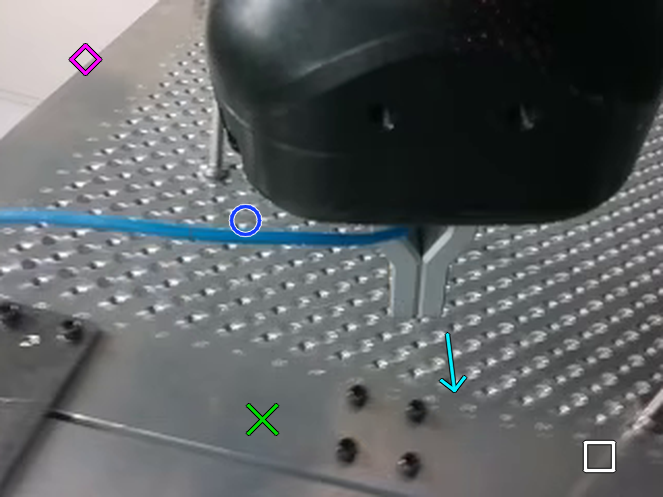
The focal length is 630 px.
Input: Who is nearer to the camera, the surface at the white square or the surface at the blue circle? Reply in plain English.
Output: It looks like the surface at the white square is nearer.
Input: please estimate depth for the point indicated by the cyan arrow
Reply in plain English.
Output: About 32.4 centimeters from the camera.
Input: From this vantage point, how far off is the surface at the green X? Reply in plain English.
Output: Somewhere near 29.4 centimeters.
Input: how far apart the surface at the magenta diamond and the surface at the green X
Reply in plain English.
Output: Around 146.2 centimeters, point to point.
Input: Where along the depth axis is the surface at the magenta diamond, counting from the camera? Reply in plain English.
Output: Roughly 154.4 centimeters from the viewpoint.
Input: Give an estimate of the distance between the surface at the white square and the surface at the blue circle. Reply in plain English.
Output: The distance is about 24.1 centimeters.
